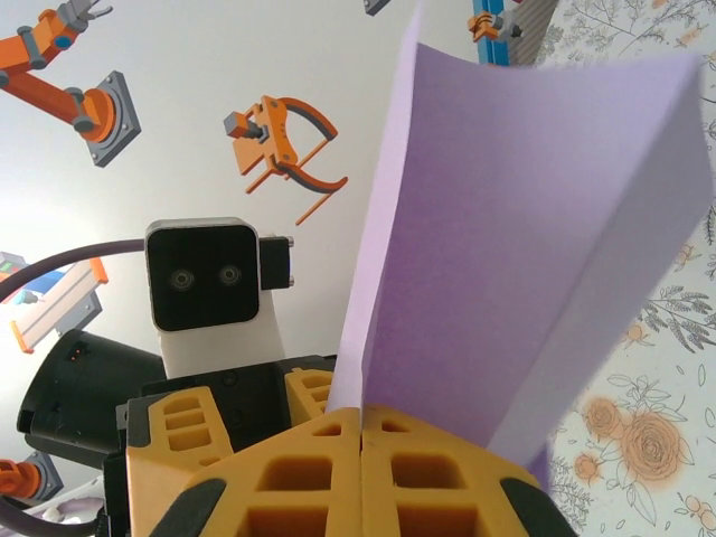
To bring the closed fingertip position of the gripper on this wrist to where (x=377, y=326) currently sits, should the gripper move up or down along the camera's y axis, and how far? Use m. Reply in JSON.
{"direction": "up", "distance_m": 0.021}

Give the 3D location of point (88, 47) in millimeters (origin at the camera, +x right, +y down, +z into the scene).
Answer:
(-337, -275, 545)

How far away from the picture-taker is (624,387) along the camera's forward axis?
313 millimetres

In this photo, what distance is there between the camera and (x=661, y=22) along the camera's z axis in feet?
1.234

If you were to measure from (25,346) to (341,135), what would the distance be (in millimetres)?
527

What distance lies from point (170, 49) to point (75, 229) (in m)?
0.272

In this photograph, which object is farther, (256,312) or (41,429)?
(41,429)

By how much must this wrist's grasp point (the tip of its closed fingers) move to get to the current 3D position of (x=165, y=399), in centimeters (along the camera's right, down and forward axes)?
(-6.3, 0.8, 4.7)

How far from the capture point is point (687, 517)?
252 millimetres

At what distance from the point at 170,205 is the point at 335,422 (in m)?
0.601

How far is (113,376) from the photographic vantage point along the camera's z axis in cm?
22.2

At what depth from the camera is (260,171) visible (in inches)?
24.53

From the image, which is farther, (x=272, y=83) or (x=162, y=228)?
(x=272, y=83)

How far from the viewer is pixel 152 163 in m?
0.594

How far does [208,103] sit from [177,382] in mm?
517

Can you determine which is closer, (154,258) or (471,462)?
(471,462)

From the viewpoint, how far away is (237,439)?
0.550 feet

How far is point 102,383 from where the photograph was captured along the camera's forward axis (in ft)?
0.718

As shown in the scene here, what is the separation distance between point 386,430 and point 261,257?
0.117 meters

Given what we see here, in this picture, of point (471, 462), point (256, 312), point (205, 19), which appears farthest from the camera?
point (205, 19)

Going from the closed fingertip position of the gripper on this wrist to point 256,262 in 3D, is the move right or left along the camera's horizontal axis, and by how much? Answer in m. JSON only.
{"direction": "left", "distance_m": 0.043}

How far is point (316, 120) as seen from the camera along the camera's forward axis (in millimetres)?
618

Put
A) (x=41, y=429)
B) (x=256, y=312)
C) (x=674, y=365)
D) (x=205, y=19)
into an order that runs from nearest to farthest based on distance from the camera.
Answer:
1. (x=256, y=312)
2. (x=41, y=429)
3. (x=674, y=365)
4. (x=205, y=19)

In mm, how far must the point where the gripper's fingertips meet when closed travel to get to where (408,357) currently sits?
18

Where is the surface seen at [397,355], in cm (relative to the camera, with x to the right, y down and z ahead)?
(0.8, 1.9, 9.7)

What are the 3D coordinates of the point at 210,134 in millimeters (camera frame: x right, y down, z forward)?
(-202, -181, 600)

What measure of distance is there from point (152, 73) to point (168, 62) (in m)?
0.025
